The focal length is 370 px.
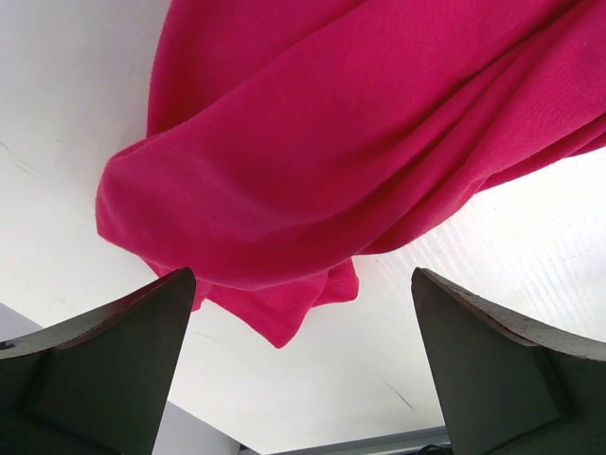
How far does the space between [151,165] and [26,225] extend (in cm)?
13.6

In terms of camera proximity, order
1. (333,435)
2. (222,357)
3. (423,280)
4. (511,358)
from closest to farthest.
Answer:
(511,358) → (423,280) → (222,357) → (333,435)

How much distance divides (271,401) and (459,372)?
27.6 cm

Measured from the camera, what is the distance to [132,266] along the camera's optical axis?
0.771 feet

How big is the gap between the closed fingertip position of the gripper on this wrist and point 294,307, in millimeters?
88

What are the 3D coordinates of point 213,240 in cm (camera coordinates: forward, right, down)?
(15.5, -3.8, 0.3)

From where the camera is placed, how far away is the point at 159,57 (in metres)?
0.136

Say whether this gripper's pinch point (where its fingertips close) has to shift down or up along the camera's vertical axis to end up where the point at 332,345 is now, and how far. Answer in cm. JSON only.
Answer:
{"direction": "down", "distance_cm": 6.5}

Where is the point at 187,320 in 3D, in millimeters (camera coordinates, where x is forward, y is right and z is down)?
(144, -46, 34)

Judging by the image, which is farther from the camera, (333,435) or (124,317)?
(333,435)

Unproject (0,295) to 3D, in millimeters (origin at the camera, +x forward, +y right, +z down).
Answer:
(269, -223, 45)

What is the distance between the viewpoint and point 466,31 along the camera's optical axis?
10.8 centimetres

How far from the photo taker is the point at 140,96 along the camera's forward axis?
0.523ft

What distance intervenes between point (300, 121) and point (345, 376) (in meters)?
0.240

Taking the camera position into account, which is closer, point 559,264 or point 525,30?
point 525,30

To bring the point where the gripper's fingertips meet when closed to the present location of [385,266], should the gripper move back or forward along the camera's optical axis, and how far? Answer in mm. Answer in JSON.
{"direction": "forward", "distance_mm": 66}

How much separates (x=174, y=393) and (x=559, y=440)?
0.350 metres

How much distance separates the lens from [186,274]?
14.3 centimetres

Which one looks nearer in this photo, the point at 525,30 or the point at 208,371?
the point at 525,30

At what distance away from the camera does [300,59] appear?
0.368 feet

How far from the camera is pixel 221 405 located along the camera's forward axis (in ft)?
1.174

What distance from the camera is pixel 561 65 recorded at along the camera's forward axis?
0.102m

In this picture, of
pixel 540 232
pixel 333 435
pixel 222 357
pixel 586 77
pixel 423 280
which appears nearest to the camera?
pixel 586 77

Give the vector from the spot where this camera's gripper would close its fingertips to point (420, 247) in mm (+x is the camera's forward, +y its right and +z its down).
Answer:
(54, 65, -9)

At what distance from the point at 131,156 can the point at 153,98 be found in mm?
28

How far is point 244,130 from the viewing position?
0.408 feet

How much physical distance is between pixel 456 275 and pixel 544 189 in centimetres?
6.7
